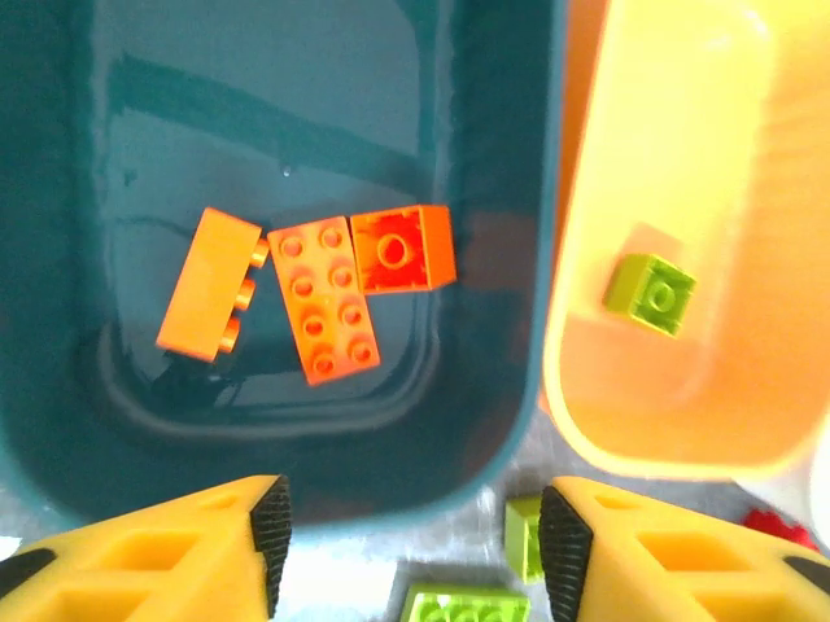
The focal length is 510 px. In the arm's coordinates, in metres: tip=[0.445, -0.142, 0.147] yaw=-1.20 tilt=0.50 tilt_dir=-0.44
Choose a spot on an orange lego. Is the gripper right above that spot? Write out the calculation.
Orange lego: pixel (200, 327)
Going straight down, the gripper lands at: (307, 368)
Error right in the picture ≈ -0.038 m
Error up in the picture ≈ 0.022 m
Picture right, in the arm's axes = (cos(yaw), sin(yaw)) = (cos(-1.20), sin(-1.20)) = (0.362, -0.932)
Picture up, in the arm's axes = (-sin(yaw), cos(yaw)) = (0.932, 0.362)
Move = error right × picture right + error up × picture up = -0.038 × (0.362, -0.932) + 0.022 × (0.932, 0.362) = (0.007, 0.043) m
Target = tip + move = (0.445, -0.142) + (0.007, 0.043) = (0.452, -0.099) m
Distance to move = √(0.007² + 0.043²) = 0.044 m
Lined up (within 0.02 m)? 0.044 ≥ 0.02, so no
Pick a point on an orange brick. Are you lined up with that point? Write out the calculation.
Orange brick: pixel (405, 253)
Going straight down, the gripper lands at: (307, 368)
Error right in the picture ≈ 0.037 m
Error up in the picture ≈ 0.046 m
Picture right, in the arm's axes = (cos(yaw), sin(yaw)) = (cos(-1.20), sin(-1.20)) = (0.362, -0.932)
Picture up, in the arm's axes = (-sin(yaw), cos(yaw)) = (0.932, 0.362)
Move = error right × picture right + error up × picture up = 0.037 × (0.362, -0.932) + 0.046 × (0.932, 0.362) = (0.056, -0.018) m
Target = tip + move = (0.445, -0.142) + (0.056, -0.018) = (0.501, -0.160) m
Distance to move = √(0.056² + (-0.018)²) = 0.059 m
Lined up (within 0.02 m)? 0.059 ≥ 0.02, so no
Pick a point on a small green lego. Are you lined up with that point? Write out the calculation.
Small green lego: pixel (650, 290)
Going straight down, the gripper lands at: (307, 368)
Error right in the picture ≈ 0.160 m
Error up in the picture ≈ 0.026 m
Picture right, in the arm's axes = (cos(yaw), sin(yaw)) = (cos(-1.20), sin(-1.20)) = (0.362, -0.932)
Picture up, in the arm's axes = (-sin(yaw), cos(yaw)) = (0.932, 0.362)
Move = error right × picture right + error up × picture up = 0.160 × (0.362, -0.932) + 0.026 × (0.932, 0.362) = (0.082, -0.140) m
Target = tip + move = (0.445, -0.142) + (0.082, -0.140) = (0.527, -0.282) m
Distance to move = √(0.082² + (-0.140)²) = 0.162 m
Lined up (within 0.02 m)? 0.162 ≥ 0.02, so no
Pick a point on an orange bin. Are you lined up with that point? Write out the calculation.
Orange bin: pixel (695, 158)
Going straight down, the gripper lands at: (307, 368)
Error right in the picture ≈ 0.208 m
Error up in the picture ≈ 0.093 m
Picture right, in the arm's axes = (cos(yaw), sin(yaw)) = (cos(-1.20), sin(-1.20)) = (0.362, -0.932)
Picture up, in the arm's axes = (-sin(yaw), cos(yaw)) = (0.932, 0.362)
Move = error right × picture right + error up × picture up = 0.208 × (0.362, -0.932) + 0.093 × (0.932, 0.362) = (0.162, -0.160) m
Target = tip + move = (0.445, -0.142) + (0.162, -0.160) = (0.607, -0.302) m
Distance to move = √(0.162² + (-0.160)²) = 0.228 m
Lined up (within 0.02 m)? 0.228 ≥ 0.02, so no
